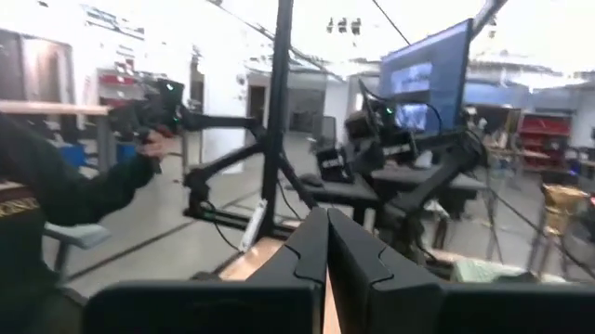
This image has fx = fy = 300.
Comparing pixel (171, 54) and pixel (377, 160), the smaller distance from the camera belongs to pixel (377, 160).
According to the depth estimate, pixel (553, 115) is 4.18 meters from the camera.
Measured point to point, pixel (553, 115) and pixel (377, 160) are 5.07 meters apart.
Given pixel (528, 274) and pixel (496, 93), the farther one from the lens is pixel (496, 93).
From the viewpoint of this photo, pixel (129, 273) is 1.83 meters away.
